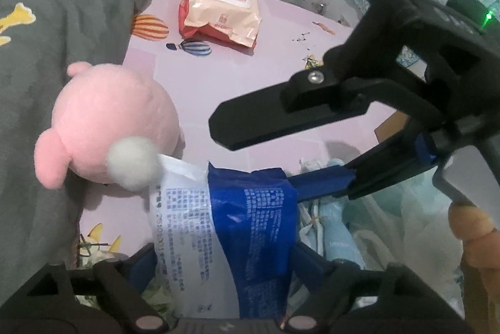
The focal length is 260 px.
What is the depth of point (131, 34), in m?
0.260
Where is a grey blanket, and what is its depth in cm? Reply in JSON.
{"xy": [49, 17], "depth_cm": 15.6}
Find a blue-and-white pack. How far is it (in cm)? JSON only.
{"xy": [224, 226], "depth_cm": 13.2}
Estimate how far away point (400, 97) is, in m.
0.070
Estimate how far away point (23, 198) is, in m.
0.129
